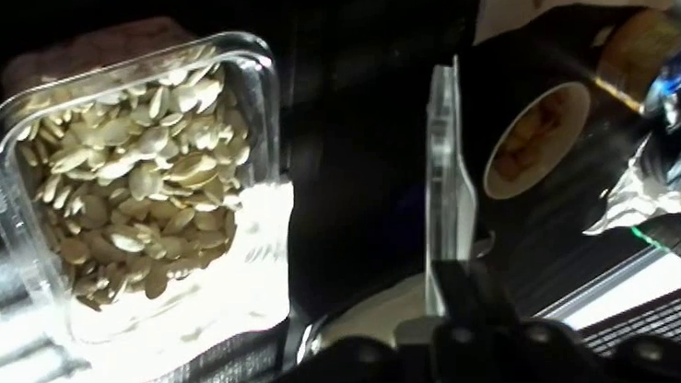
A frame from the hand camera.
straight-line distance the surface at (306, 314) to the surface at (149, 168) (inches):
11.4
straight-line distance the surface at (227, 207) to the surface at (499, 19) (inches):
10.3
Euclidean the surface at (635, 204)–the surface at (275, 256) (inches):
26.5
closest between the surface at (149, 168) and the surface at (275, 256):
surface at (149, 168)
